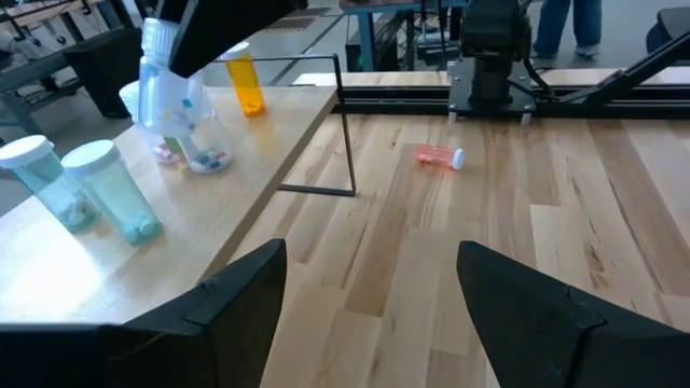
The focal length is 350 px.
In a frame centered on the pink bottle at <444, 156> with image x pointing right, is the x coordinate of the white cap at <94, 155> positive or negative?
negative

From the camera's view, does the white cap at <94, 155> add to the count of things on the gripper's right side?
no

Does the pink bottle at <444, 156> fail to be nearer the lens than the white cap at <94, 155>?
yes

Would the pink bottle at <444, 156> need a longer hook than the white cap at <94, 155> to pull it in to the camera?
yes

